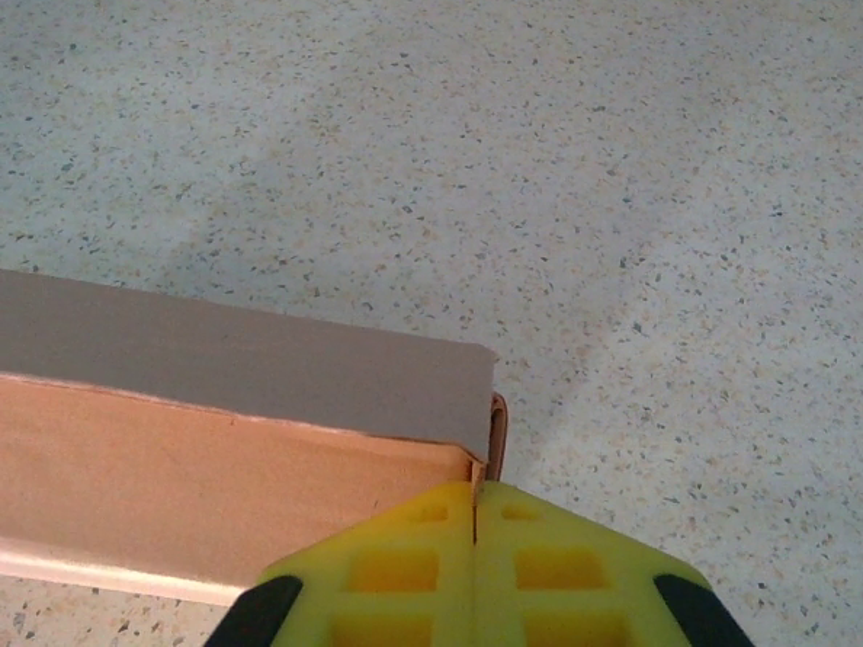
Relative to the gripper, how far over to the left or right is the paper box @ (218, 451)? left by 0.045 meters
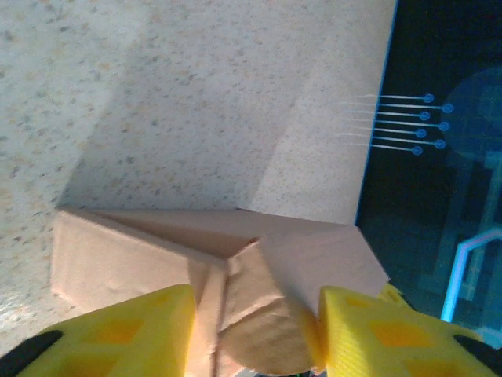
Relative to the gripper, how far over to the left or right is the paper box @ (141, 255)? left by 0.042 meters
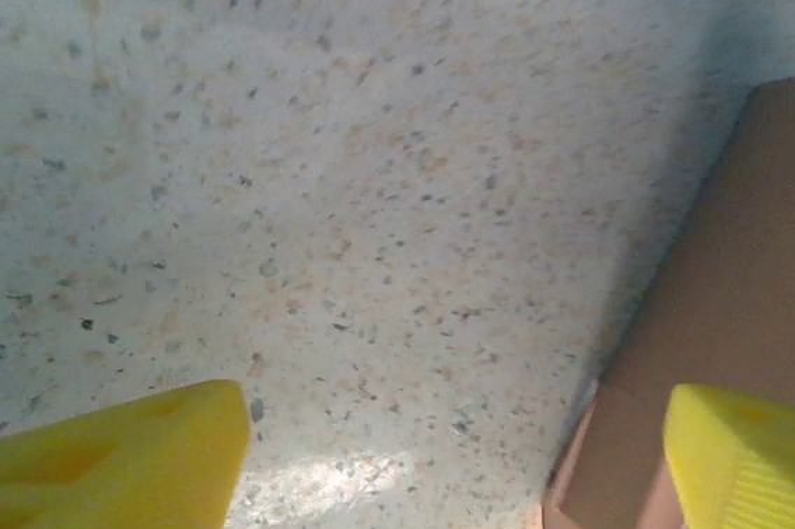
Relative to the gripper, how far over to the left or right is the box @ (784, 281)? right by 0.097 meters
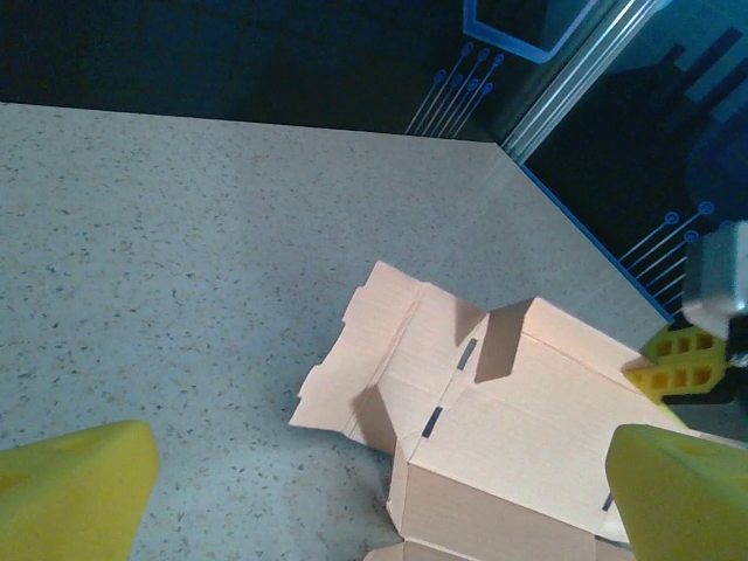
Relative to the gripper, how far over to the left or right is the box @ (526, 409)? right by 0.088 meters
